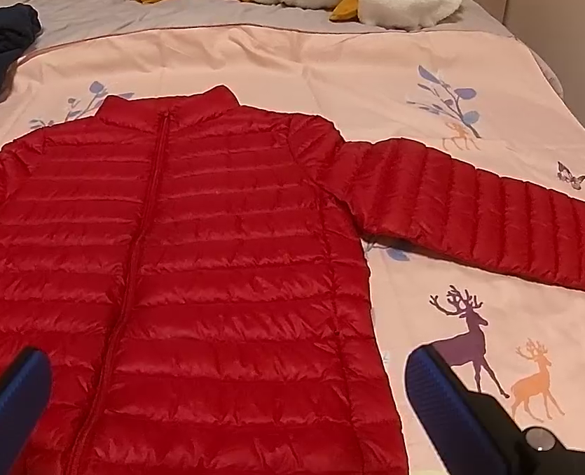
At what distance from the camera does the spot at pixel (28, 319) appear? 30.3 centimeters
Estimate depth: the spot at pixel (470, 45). 73.2 centimeters
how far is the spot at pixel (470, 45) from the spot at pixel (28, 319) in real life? 83.8 centimeters
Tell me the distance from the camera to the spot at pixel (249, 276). 35.4 centimeters
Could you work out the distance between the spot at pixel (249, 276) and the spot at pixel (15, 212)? 27.3 centimeters
